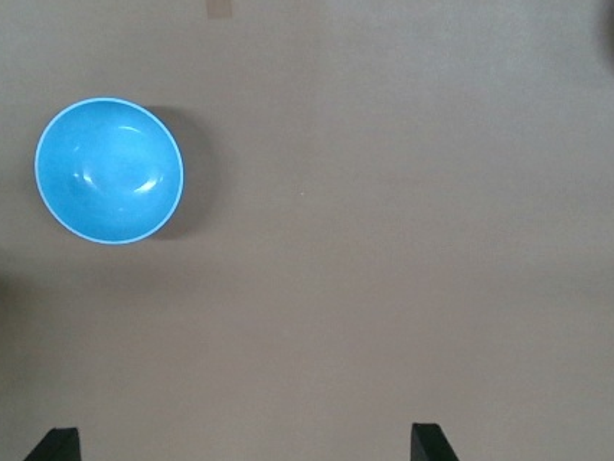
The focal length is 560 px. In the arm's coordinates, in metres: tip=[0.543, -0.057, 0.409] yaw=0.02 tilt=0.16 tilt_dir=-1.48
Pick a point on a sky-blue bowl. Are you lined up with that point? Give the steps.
Sky-blue bowl: pixel (108, 160)
Where the gripper would land: (268, 184)
Error right in the image ≈ -0.156 m
Error up in the image ≈ 0.030 m
Image right, in the arm's axes = (cos(yaw), sin(yaw)) = (cos(0.02), sin(0.02)) = (1.000, 0.020)
Image up, in the arm's axes = (-sin(yaw), cos(yaw)) = (-0.020, 1.000)
Move = error right × image right + error up × image up = -0.156 × (1.000, 0.020) + 0.030 × (-0.020, 1.000) = (-0.157, 0.027) m
Goal = tip + move = (0.543, -0.057) + (-0.157, 0.027) = (0.386, -0.030) m
Length of the move = √((-0.157)² + 0.027²) = 0.159 m
Lined up (within 0.02 m)? 0.159 ≥ 0.02, so no
